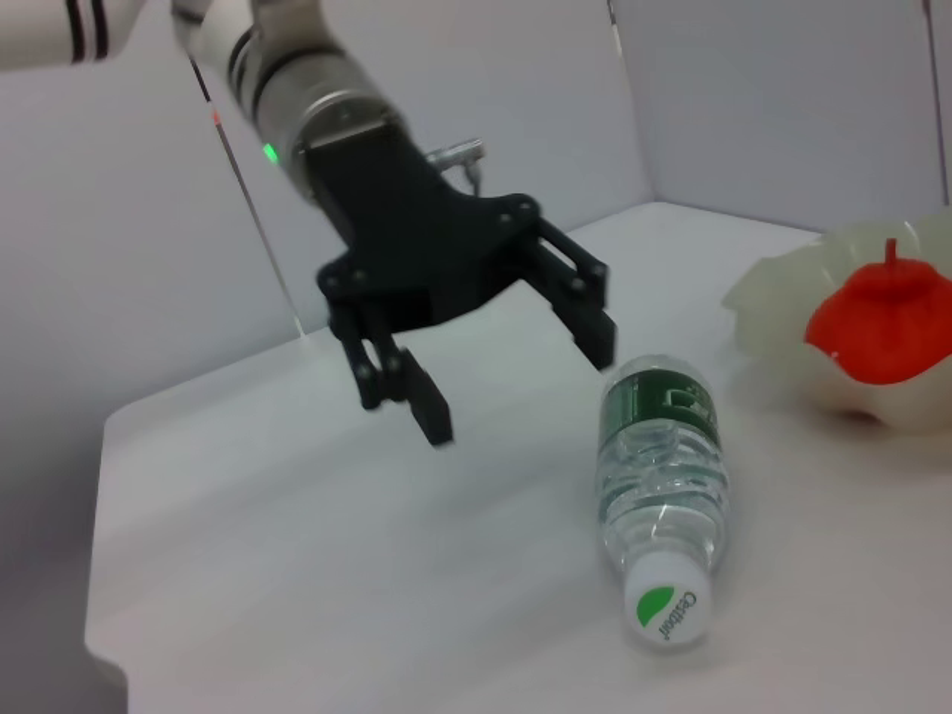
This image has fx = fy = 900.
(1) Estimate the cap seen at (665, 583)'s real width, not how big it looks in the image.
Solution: 0.031 m.
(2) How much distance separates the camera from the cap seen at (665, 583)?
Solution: 0.338 m.
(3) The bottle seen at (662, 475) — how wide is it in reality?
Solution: 0.056 m.
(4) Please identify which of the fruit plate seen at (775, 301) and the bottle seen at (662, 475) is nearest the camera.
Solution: The bottle.
